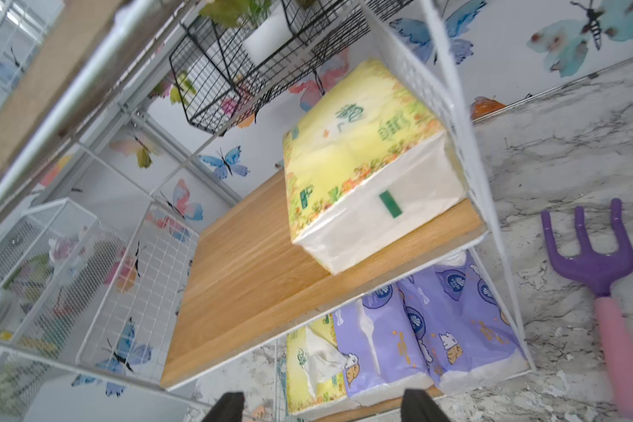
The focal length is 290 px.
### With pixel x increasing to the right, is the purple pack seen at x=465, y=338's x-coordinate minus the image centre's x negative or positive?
positive

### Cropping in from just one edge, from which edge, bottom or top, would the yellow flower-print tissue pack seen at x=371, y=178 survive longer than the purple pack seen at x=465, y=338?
bottom

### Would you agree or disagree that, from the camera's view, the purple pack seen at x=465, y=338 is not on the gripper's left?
agree

